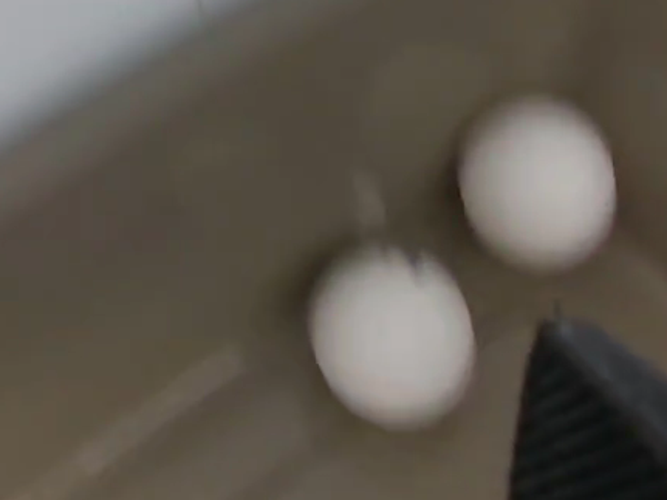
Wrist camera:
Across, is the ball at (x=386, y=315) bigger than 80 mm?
no
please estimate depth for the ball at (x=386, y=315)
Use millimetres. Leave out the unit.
334
